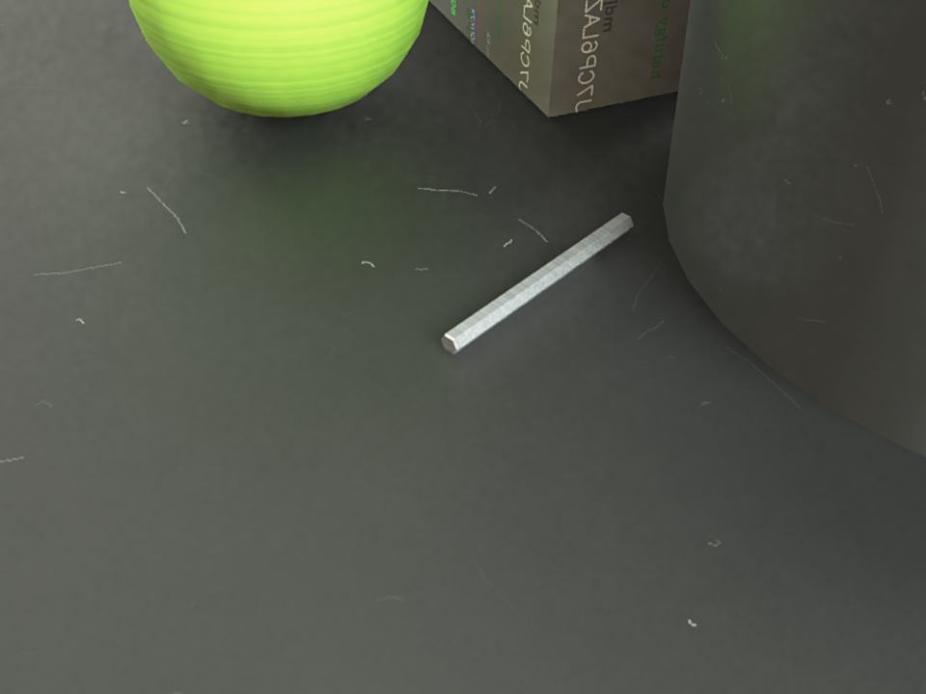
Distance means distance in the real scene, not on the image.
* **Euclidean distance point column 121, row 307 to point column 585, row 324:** 106 mm
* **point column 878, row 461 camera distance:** 221 mm
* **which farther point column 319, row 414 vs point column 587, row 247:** point column 587, row 247
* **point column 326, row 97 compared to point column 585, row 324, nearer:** point column 585, row 324
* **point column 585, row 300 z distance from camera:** 259 mm
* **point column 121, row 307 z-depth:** 252 mm
